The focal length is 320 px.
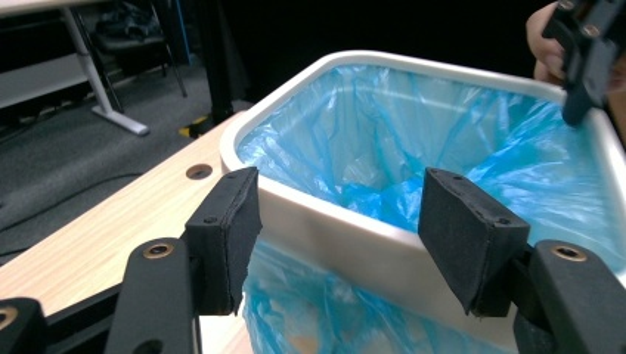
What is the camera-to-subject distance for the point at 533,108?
206 millimetres

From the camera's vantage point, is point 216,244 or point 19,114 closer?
point 216,244

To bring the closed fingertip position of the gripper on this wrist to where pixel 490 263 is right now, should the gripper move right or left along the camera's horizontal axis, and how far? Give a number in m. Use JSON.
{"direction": "right", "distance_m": 0.028}

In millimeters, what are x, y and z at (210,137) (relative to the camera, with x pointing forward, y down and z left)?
(707, -85, 223)

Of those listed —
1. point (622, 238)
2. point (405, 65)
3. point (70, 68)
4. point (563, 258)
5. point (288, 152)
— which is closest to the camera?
point (563, 258)

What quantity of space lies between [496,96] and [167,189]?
0.528m

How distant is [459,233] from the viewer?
0.257ft

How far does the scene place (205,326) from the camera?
38.0 centimetres

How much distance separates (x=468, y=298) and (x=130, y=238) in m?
0.516

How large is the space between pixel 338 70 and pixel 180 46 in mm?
2495

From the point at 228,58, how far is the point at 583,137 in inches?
68.28

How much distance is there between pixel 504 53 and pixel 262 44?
3.399ft

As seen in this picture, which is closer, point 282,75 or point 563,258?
point 563,258

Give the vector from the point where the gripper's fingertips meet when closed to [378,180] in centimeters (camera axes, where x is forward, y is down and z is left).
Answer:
(17.2, -0.3, -4.9)

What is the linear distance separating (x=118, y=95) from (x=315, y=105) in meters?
2.488

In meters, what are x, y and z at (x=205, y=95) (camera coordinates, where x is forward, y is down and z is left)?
(2.284, -0.583, 0.753)

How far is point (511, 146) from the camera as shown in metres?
0.201

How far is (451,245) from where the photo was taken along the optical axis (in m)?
0.082

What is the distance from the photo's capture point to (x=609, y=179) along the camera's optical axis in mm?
143

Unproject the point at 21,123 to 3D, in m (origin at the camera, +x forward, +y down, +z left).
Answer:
(1.903, -0.320, 1.738)

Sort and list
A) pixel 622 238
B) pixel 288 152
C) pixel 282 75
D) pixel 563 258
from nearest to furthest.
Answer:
pixel 563 258, pixel 622 238, pixel 288 152, pixel 282 75

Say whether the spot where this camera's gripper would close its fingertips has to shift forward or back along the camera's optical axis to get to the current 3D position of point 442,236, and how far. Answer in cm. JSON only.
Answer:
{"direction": "back", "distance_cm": 2.6}

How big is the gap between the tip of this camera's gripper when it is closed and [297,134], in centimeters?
11.4

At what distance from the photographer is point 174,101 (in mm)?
2198

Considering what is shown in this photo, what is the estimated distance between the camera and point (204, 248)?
72 millimetres

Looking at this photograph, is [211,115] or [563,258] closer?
[563,258]

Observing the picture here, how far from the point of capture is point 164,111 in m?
2.081
